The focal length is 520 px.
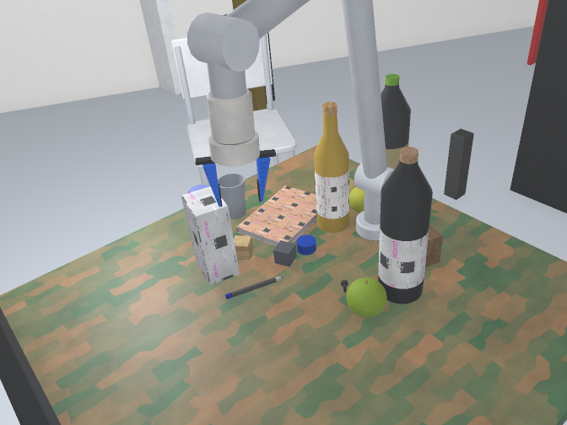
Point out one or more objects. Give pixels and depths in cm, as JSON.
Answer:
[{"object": "cup", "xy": [234, 194], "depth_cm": 122.5}, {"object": "bottle", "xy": [404, 229], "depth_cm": 89.8}, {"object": "block", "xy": [243, 246], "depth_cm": 112.6}]

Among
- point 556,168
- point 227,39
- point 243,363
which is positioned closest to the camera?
point 227,39

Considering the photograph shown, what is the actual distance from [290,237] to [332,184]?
0.513 feet

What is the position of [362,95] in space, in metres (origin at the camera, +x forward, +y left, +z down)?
(0.952, -0.145, -0.215)

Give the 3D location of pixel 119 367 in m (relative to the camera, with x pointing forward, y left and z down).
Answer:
(0.932, 0.294, 0.277)

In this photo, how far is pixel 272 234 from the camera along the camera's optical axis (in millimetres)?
1188

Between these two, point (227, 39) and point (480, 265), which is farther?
point (480, 265)

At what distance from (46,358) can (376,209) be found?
0.718m

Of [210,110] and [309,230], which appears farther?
[309,230]

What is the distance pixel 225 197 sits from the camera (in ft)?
4.051

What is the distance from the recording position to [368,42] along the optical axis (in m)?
0.882

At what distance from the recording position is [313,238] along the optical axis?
1.153 m

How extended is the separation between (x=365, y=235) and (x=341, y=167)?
17.0 cm

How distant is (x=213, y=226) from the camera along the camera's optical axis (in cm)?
101.6

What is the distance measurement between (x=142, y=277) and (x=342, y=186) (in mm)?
477

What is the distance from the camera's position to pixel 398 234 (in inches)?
35.73

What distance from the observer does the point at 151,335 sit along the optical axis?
3.242ft

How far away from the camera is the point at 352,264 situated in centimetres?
110.6
